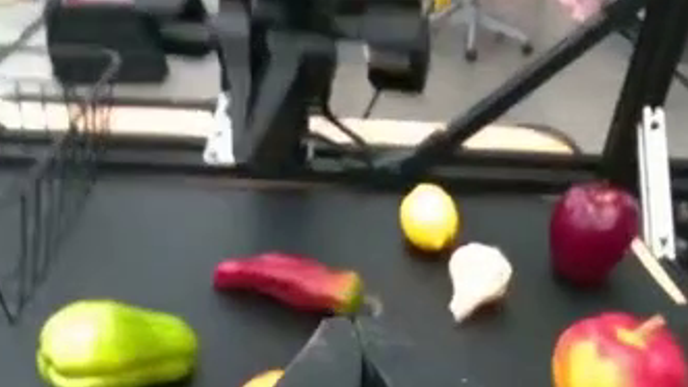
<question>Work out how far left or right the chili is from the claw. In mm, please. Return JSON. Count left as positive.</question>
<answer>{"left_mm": 15}</answer>
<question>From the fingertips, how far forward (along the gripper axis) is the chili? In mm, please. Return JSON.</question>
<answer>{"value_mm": 393}</answer>
